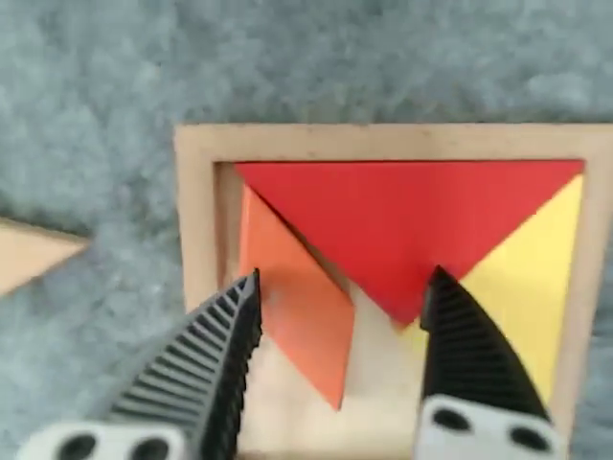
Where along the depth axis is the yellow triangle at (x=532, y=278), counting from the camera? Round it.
0.13 m

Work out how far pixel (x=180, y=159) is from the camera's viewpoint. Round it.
0.12 m

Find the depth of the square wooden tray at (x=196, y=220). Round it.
0.12 m

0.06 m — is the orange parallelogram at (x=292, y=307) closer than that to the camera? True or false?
false

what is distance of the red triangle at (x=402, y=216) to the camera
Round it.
0.12 m

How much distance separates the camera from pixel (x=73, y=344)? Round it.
0.14 m

